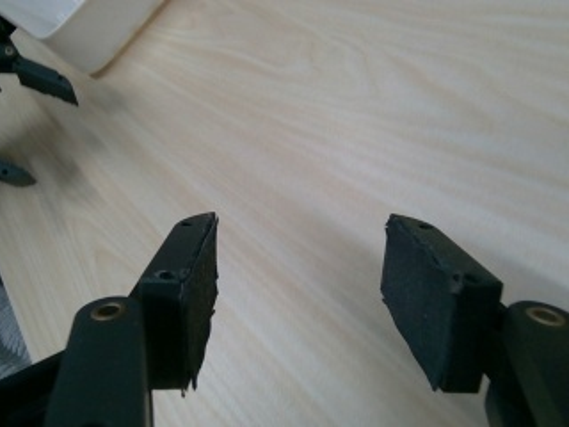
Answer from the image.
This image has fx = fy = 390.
checking depth order, the surface at (468, 406) or the surface at (372, 189) nearer the camera?
surface at (468, 406)
When you look at this photo, can you tell me which of the two, the surface at (210, 184) or the surface at (180, 292), is positioned farther away from the camera that took it?
surface at (210, 184)
Compute the norm of the vector from the surface at (169, 265) to the surface at (372, 189). In meters, please. Leave out the unit.
0.120
